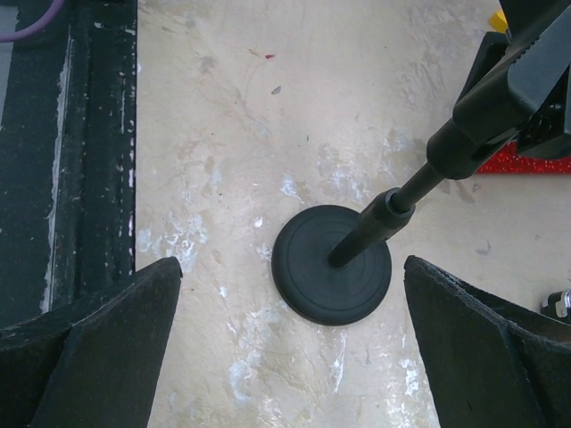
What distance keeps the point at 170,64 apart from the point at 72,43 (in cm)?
9.5

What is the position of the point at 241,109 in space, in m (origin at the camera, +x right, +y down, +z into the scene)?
(-0.045, -0.107, 0.398)

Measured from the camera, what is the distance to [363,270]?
1.124 feet

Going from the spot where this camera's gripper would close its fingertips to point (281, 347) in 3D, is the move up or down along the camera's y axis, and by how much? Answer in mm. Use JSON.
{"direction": "down", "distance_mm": 84}

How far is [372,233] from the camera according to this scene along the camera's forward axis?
0.788 feet

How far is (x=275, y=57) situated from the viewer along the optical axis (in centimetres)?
42.8

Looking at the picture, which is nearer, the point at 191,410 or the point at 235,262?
the point at 191,410

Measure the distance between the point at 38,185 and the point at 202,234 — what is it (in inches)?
5.64

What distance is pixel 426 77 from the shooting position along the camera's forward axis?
17.90 inches

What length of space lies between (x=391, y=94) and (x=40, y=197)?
36.4 cm

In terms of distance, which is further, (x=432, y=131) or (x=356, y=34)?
(x=356, y=34)

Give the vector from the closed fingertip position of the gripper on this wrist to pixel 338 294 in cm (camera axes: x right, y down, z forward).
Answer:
(4.4, 4.1, 18.3)

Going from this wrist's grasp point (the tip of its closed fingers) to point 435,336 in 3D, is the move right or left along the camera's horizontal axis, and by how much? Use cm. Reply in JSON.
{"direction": "right", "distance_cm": 4.4}

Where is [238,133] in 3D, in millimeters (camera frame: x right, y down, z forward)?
(-46, -80, 387)

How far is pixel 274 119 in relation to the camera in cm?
40.1

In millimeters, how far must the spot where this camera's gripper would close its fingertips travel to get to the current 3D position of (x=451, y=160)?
82

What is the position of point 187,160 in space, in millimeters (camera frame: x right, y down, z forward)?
(-92, -50, 369)

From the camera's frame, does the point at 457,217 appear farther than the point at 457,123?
Yes

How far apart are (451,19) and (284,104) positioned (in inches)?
10.77

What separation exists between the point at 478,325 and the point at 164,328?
97mm

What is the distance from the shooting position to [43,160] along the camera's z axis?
0.338 metres

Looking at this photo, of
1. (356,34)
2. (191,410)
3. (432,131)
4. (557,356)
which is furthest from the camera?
(356,34)

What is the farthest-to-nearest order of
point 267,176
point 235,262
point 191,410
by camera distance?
1. point 267,176
2. point 235,262
3. point 191,410

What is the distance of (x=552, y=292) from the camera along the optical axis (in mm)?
382

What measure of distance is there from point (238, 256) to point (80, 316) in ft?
0.841

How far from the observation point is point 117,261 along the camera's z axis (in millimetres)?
324

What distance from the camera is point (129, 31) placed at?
40.7 cm
